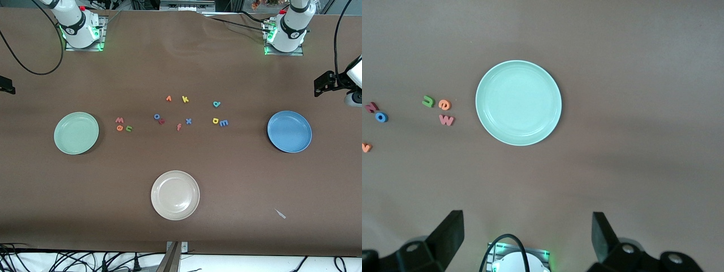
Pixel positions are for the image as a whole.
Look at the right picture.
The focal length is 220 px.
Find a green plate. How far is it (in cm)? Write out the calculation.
Position in the image: (518, 102)
Opposite edges: (475, 102), (562, 102)
Span in pixels = 562 - 475 = 87 px
Physical span ≈ 19.9 cm
Depth = focal length · physical span / span in pixels = 220 · 19.9 / 87 = 50.3 cm
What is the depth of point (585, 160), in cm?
57.0
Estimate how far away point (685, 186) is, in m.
0.582
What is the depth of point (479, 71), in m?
0.507
